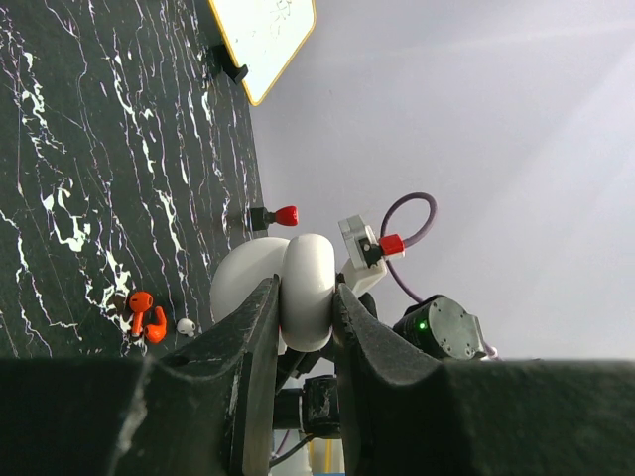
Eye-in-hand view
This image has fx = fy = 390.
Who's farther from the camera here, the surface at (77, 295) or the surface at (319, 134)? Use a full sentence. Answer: Of the surface at (77, 295) and the surface at (319, 134), the one with the larger depth is the surface at (319, 134).
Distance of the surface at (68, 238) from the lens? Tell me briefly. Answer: The camera depth at the surface at (68, 238) is 23.5cm.
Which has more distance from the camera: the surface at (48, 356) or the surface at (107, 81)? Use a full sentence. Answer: When the surface at (107, 81) and the surface at (48, 356) are compared by camera distance, the farther is the surface at (107, 81).
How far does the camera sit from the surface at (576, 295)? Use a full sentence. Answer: The estimated depth of the surface at (576, 295) from the camera is 78.6cm.
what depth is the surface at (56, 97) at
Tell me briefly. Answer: The surface at (56, 97) lies at roughly 23.4cm from the camera.
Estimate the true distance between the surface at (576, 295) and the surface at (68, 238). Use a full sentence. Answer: The Euclidean distance from the surface at (576, 295) to the surface at (68, 238) measures 89.2cm.
